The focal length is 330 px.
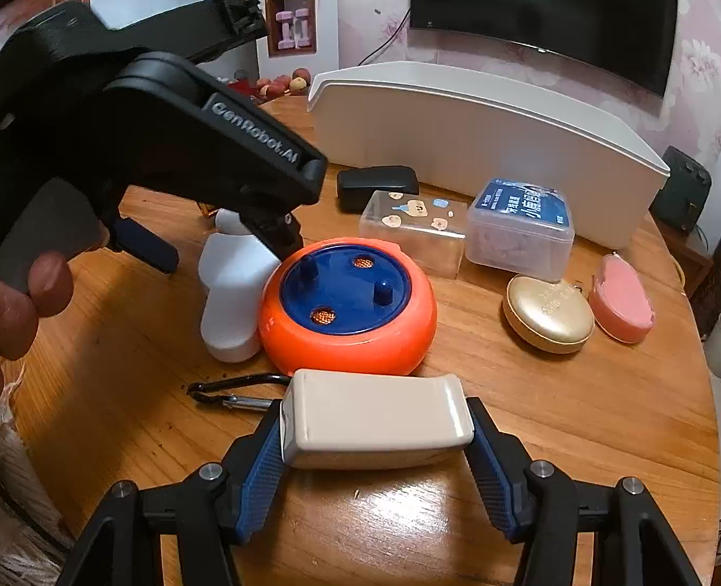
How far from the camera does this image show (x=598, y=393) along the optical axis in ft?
0.415

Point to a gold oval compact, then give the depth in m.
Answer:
(549, 306), 0.145 m

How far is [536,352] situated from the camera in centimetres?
14.6

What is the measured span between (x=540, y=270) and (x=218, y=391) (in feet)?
0.558

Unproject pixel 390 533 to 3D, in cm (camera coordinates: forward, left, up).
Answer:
(9.3, -1.0, -8.4)

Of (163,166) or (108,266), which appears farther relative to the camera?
(108,266)

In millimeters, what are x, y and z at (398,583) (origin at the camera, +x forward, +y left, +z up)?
(80, -11, -98)

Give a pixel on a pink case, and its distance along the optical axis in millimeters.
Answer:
(621, 306), 147 millimeters

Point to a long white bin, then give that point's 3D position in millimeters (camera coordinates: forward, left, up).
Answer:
(480, 140), at (209, -84, 111)

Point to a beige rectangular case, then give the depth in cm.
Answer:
(377, 419), 9.2 cm

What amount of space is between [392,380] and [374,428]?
0.059 ft

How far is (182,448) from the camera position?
0.116 m

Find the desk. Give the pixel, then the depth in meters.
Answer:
[560, 386], 0.132 meters

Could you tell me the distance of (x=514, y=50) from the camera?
37.19 inches

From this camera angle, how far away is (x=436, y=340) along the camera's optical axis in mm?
154

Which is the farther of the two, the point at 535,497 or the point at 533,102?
the point at 533,102

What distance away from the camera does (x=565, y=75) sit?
0.906 m

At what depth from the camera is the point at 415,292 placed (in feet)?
0.424

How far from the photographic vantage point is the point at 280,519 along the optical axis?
9.7cm

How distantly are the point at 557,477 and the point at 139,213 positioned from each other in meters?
0.356

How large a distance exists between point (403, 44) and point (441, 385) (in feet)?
4.993

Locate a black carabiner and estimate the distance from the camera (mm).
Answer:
(235, 401), 125 mm

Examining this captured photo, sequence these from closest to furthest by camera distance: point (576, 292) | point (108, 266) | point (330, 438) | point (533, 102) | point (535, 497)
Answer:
point (535, 497) → point (330, 438) → point (576, 292) → point (108, 266) → point (533, 102)
